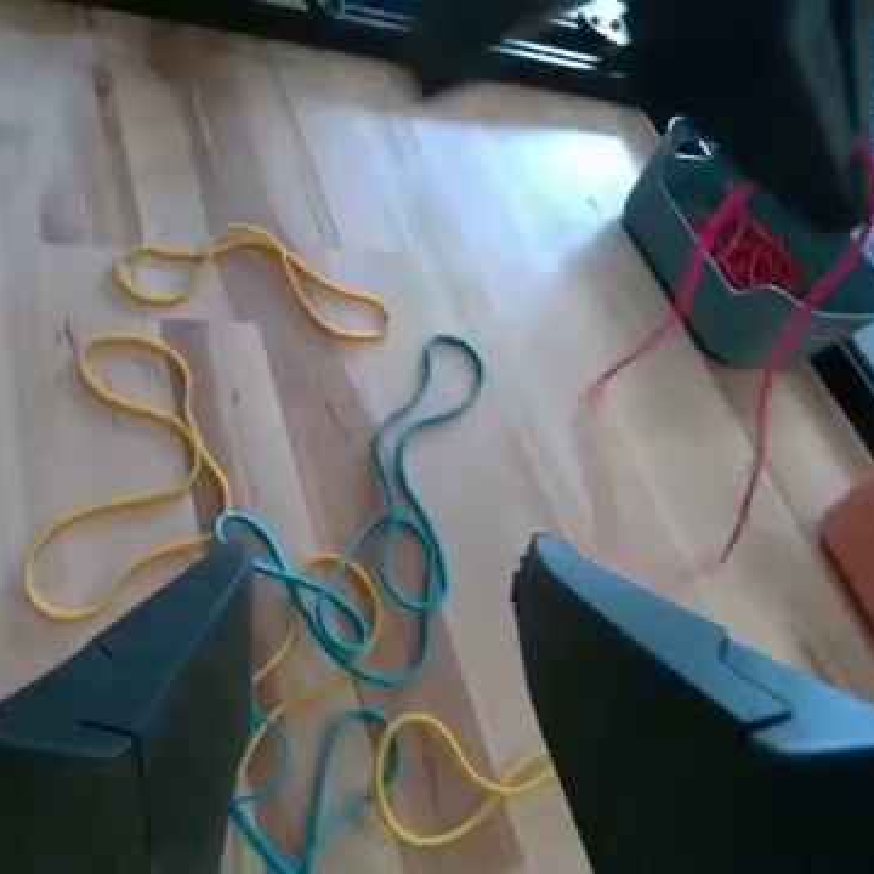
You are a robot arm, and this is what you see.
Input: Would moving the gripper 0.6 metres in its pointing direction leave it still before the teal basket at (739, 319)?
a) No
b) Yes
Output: a
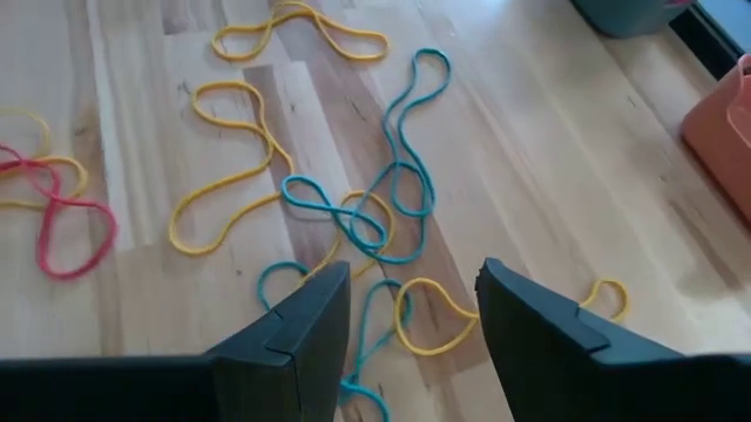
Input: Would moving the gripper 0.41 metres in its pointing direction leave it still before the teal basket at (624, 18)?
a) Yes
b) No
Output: b
